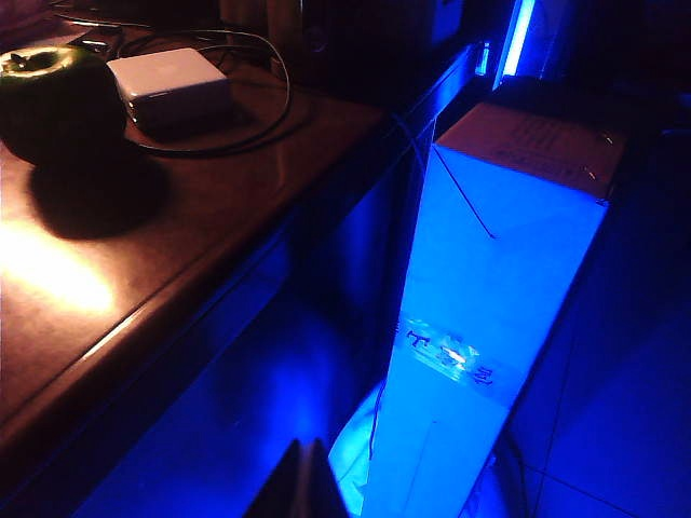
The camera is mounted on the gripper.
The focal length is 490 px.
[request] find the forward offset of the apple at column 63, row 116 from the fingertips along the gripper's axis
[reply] 23.2 centimeters
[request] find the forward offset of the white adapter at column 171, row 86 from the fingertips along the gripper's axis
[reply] 32.8 centimeters
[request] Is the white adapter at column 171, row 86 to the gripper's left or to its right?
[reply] left
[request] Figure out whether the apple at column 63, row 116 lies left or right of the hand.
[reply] left
